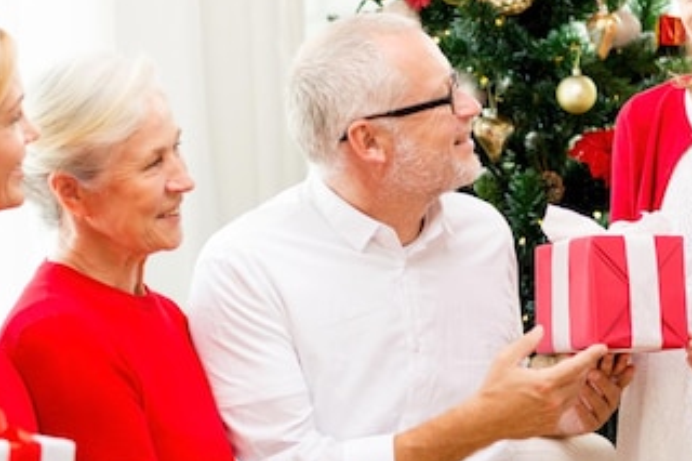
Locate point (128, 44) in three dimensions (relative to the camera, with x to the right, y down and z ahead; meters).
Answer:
(-0.44, -0.38, 3.47)

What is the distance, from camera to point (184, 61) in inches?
139

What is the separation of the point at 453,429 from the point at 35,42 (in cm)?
124

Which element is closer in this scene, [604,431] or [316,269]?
[316,269]

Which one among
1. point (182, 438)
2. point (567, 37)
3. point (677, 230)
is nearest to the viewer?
point (182, 438)

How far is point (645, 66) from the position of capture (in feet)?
12.1

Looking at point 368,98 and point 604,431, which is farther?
point 604,431

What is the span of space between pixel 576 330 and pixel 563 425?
335mm

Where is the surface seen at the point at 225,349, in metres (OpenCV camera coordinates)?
(-0.18, 0.18, 2.55)

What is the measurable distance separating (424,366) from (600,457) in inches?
15.2

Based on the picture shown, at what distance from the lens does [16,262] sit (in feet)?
10.4

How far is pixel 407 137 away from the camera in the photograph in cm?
263

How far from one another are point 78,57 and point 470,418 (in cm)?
75

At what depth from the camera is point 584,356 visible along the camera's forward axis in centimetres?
242

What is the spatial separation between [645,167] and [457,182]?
1.35ft

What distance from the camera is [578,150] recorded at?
11.7ft

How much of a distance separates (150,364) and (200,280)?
0.27 metres

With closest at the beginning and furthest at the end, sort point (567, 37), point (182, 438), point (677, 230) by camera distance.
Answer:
point (182, 438) < point (677, 230) < point (567, 37)

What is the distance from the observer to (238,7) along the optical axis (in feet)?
12.2

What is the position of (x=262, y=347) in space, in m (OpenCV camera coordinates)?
(-0.12, 0.17, 2.55)

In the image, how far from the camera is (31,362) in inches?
89.7

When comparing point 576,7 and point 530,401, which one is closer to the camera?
point 530,401

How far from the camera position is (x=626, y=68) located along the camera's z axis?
368 centimetres
